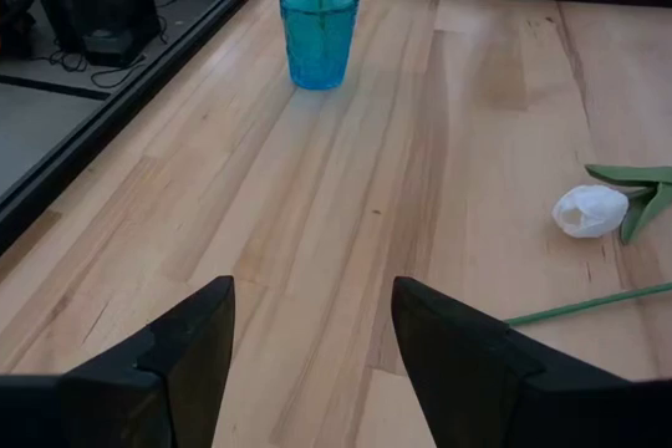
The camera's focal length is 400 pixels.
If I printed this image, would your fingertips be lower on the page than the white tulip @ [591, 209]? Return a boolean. True
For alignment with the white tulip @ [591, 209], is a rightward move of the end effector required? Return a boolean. True
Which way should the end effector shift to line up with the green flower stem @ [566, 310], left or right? Right
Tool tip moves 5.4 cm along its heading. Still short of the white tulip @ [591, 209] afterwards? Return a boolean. True
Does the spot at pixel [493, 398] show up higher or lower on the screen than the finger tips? Lower
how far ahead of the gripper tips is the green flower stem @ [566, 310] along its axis Roughly 0.100 m
